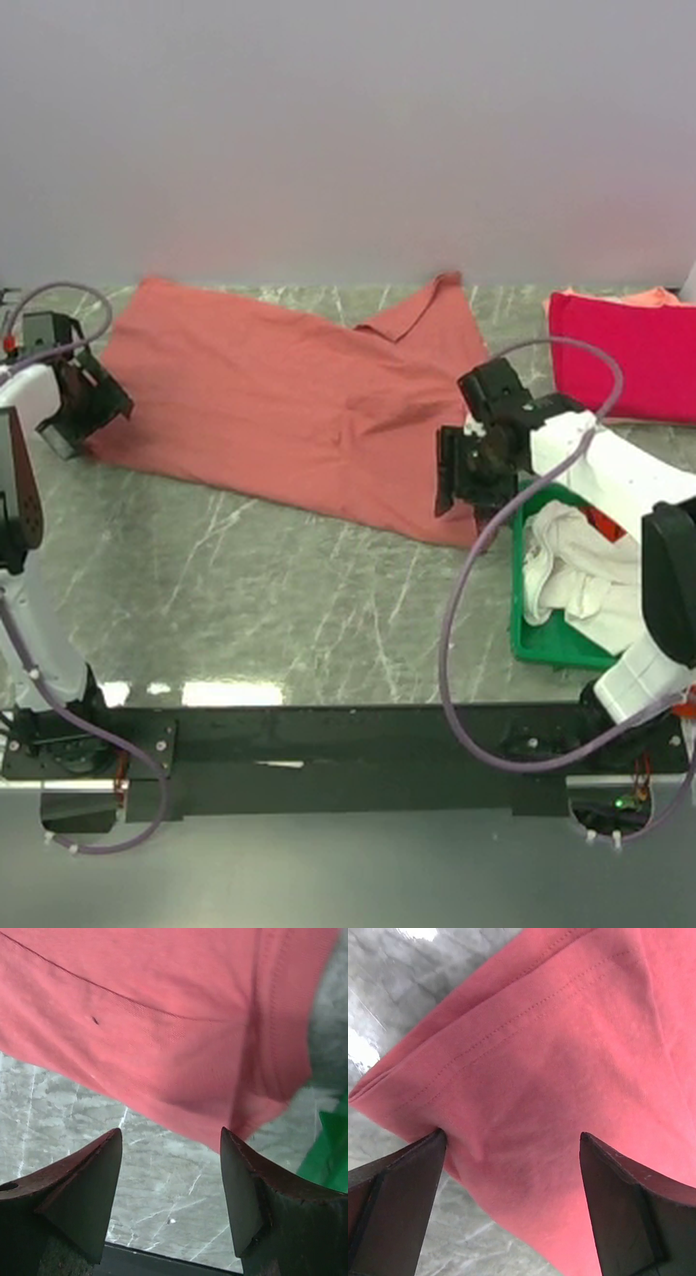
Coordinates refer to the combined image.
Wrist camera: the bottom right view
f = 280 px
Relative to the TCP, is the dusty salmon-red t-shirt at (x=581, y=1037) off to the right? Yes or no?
yes

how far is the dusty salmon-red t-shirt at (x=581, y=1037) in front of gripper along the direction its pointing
0.039 metres along the approach axis.

